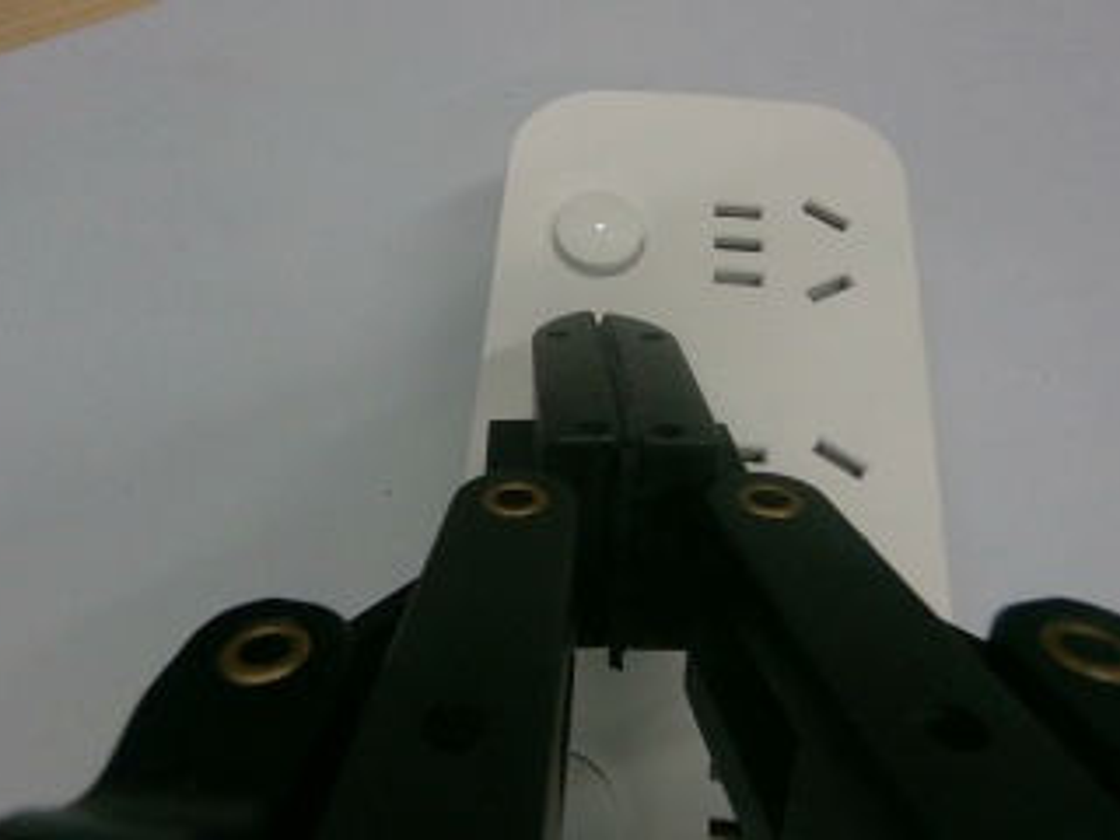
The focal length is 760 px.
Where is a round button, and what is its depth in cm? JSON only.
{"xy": [600, 222], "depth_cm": 12.6}
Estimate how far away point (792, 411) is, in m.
0.115
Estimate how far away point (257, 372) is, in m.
0.150
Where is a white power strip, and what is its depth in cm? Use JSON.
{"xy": [701, 218], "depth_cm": 12.8}
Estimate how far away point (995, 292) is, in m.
0.157
